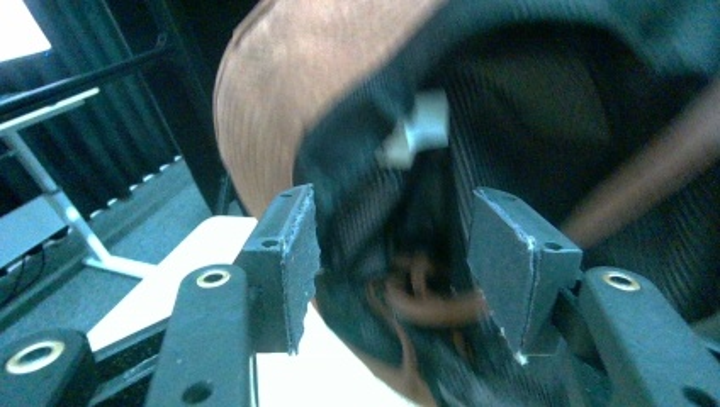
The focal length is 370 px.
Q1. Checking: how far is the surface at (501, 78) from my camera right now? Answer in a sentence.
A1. It's about 0.14m away.

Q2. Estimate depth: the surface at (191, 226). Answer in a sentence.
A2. Its depth is about 1.79m.

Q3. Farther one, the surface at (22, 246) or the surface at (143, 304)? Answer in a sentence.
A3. The surface at (22, 246) is deeper.

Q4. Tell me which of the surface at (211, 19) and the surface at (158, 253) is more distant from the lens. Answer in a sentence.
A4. My answer is the surface at (158, 253).

